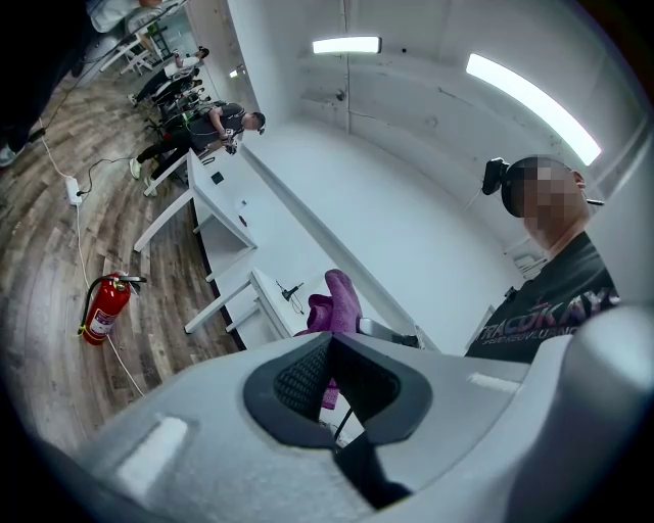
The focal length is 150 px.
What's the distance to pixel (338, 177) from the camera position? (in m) 1.8 m.
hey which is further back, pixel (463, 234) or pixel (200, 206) Pixel (200, 206).
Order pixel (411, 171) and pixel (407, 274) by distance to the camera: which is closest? Pixel (407, 274).
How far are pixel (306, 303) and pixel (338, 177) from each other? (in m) 1.5 m.
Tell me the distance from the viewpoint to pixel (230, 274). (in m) 1.6 m.
